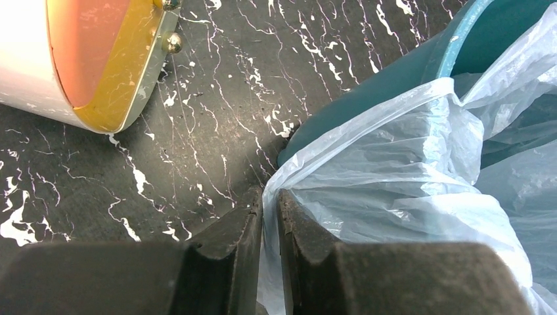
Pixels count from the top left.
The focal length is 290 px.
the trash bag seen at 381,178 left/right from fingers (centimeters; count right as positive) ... +5.3
